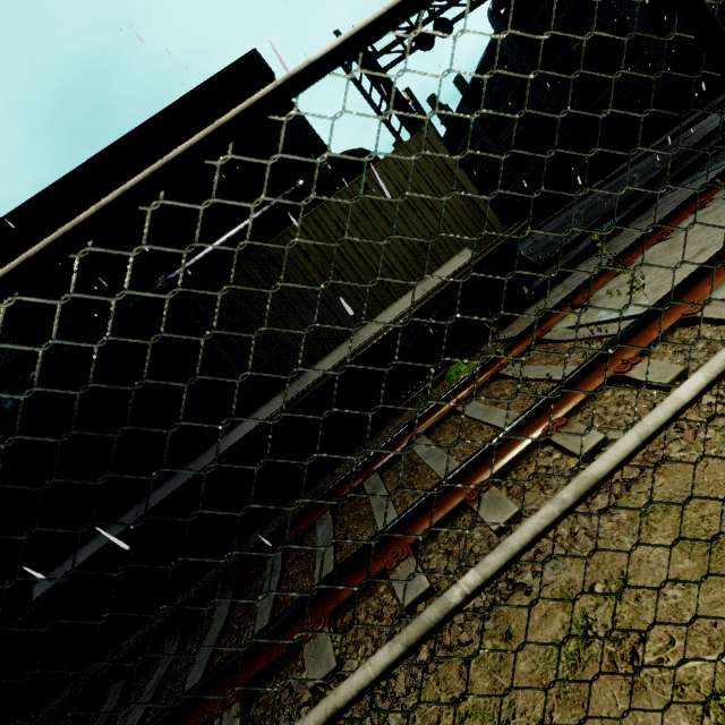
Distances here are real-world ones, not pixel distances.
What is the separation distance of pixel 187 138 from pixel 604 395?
13.5 m

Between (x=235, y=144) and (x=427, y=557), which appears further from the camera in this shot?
(x=235, y=144)

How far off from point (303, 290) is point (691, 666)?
659cm

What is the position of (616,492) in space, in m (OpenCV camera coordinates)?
(1.50, 0.77, 2.14)

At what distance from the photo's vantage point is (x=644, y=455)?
7.29 ft

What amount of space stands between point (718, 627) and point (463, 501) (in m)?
1.62

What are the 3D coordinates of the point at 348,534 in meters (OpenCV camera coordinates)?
(-0.16, 1.88, 3.97)

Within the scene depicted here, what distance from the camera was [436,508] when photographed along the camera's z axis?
2816 mm

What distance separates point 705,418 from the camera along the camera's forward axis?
7.10ft

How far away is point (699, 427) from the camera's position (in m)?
2.14

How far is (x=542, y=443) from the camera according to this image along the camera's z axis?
9.51 feet

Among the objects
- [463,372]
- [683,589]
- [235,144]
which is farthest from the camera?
[235,144]

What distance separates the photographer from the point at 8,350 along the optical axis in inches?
419

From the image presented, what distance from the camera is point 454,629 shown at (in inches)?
81.1

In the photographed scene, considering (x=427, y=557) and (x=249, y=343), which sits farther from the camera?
(x=249, y=343)

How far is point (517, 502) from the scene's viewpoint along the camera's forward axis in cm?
253

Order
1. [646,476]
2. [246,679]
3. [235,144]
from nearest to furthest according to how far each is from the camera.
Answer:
[646,476]
[246,679]
[235,144]

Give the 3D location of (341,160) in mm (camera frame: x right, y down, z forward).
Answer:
(-603, -5818, 10430)

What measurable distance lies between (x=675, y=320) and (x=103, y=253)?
44.8 ft

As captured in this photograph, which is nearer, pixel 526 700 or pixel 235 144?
pixel 526 700

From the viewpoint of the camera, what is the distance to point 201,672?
132 inches

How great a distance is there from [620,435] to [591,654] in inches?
55.2

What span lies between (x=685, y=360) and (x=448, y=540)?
218cm
